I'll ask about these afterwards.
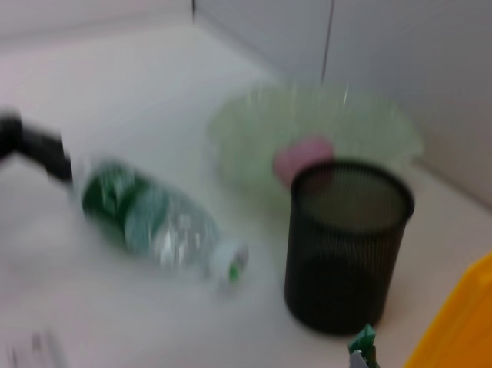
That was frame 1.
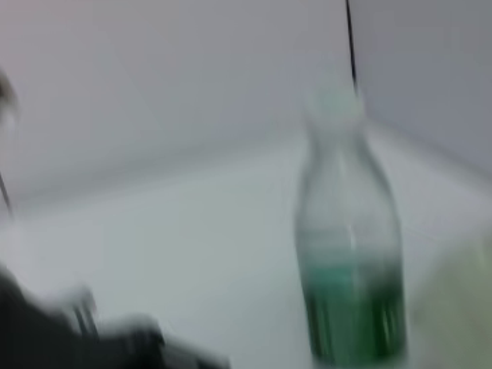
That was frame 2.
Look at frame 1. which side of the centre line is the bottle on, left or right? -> left
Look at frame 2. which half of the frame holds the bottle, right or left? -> right
